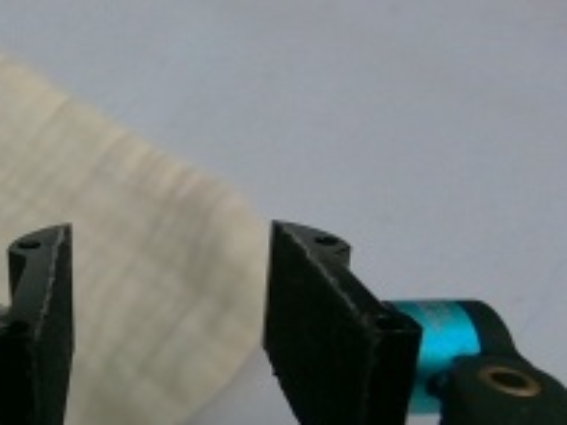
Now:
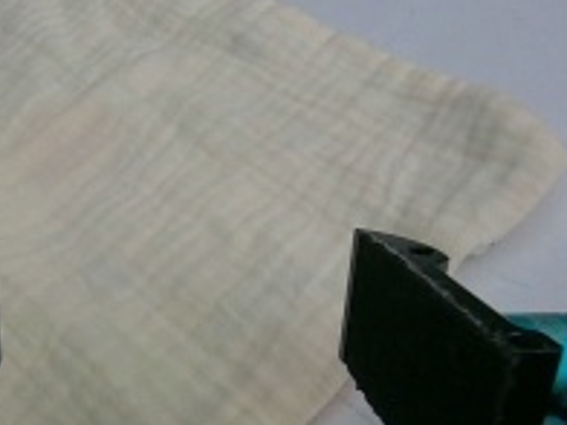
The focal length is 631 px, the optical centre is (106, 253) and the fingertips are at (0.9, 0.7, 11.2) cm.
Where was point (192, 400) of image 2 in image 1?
out of view
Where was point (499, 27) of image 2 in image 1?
[242, 95]
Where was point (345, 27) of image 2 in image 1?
[79, 89]
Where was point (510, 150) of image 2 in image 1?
[225, 284]
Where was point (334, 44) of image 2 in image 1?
[63, 116]
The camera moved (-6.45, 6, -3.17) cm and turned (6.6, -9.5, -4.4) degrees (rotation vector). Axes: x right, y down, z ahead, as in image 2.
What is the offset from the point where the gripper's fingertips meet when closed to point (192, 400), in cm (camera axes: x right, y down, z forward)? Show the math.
In image 1: out of view, so can't triangulate
Estimated depth ≈ 16.2 cm
Right of the camera = (x − centre x) × depth / focal length = (192 − 106) × 16.2 / 631 = 2.2 cm
Down from the camera = (y − centre y) × depth / focal length = (400 − 253) × 16.2 / 631 = 3.8 cm
From the fingertips = (right, down, depth) − fingertips = (2.2, 3.8, 16.2) − (0.9, 0.7, 11.2) = (1.3, 3.1, 5.0) cm
Between the fingers? no
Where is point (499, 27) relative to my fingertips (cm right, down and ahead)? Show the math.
In image 1: (242, 95)
Lens distortion: small
Without the rotation = (242, 95) rotated by (-6.6, 9.5, 4.4) degrees = (362, 180)
Parallax in y = 180 − 27 = 153 px
Pixels from centre = 180 − 253 = -73 px
Depth = (focal length × move down − pixels from centre × move ahead) / parallax = (631 × 6 − (-73) × (-3.17)) / 153 = (3786 − 231.41) / 153 = 3554.59 / 153 = 23.2 cm
Right of the camera ≈ 14.6 cm
Down from the camera ≈ -8.4 cm
From the fingertips = (right, down, depth) − fingertips = (14.6, -8.4, 23.2) − (0.9, 0.7, 11.2) = (13.7, -9.1, 12.0) cm
Between the fingers? no
